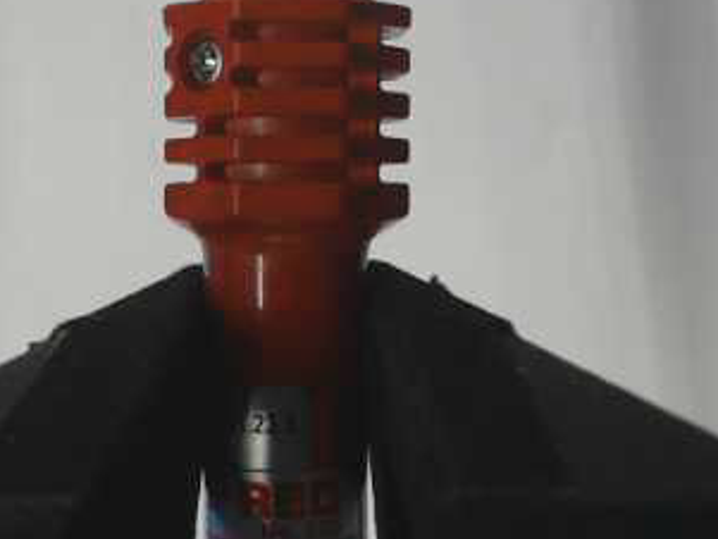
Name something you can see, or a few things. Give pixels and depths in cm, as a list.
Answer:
- soldering iron [282,375]: 14.8 cm

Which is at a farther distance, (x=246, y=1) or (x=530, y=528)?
(x=246, y=1)

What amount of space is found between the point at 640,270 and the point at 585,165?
2.1 centimetres

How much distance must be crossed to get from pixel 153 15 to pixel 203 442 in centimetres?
10.6

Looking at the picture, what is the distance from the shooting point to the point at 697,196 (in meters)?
0.260

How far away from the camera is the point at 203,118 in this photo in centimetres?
14.9

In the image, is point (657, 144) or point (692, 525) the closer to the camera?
point (692, 525)

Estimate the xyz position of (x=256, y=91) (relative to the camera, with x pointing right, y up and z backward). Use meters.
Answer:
(-0.010, 0.017, -0.145)

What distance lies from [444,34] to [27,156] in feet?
0.226

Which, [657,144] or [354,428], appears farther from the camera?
[657,144]

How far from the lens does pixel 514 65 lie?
9.82 inches

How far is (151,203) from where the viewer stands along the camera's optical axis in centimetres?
24.8

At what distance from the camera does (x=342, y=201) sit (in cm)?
14.5

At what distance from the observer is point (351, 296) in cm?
15.2

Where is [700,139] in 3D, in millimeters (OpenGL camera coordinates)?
(56, 21, -258)

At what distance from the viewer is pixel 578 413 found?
9.9cm

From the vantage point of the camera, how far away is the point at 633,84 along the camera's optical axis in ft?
0.831

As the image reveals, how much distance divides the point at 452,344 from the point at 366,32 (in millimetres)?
45
